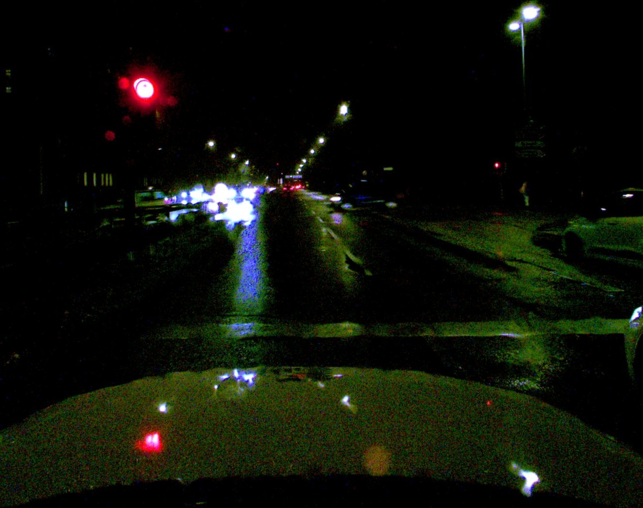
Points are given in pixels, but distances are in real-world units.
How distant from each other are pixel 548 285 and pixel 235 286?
4.80 meters

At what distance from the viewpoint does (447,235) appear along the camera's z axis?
1426cm

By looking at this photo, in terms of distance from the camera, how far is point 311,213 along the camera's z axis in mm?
26119

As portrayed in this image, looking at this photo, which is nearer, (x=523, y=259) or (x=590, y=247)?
(x=590, y=247)

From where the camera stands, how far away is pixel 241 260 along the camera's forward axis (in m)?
10.2

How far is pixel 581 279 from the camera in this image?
8.05 metres

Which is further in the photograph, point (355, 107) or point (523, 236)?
point (355, 107)

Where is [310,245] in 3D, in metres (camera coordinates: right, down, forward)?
(-0.28, -0.22, 12.47)

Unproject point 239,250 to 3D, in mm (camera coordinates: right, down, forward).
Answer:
(-2006, -77, 11608)

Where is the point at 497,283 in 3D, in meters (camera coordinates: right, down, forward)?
(2.74, 0.43, 7.81)

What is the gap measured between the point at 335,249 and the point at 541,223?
10144 millimetres

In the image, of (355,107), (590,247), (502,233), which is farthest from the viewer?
(355,107)

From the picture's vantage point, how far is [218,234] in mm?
13516

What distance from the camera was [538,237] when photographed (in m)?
14.0

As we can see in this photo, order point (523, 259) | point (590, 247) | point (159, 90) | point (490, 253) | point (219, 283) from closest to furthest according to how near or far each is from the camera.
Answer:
point (219, 283)
point (159, 90)
point (590, 247)
point (523, 259)
point (490, 253)

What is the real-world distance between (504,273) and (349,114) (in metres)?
49.4

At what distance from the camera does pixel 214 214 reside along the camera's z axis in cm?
1501

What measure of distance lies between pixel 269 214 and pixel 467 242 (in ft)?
100

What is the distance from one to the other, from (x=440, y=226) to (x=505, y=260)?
706 centimetres

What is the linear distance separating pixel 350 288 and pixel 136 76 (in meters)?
5.38

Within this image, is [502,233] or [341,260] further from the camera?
[502,233]

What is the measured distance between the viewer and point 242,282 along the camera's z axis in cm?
792

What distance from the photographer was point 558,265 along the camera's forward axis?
30.2 ft
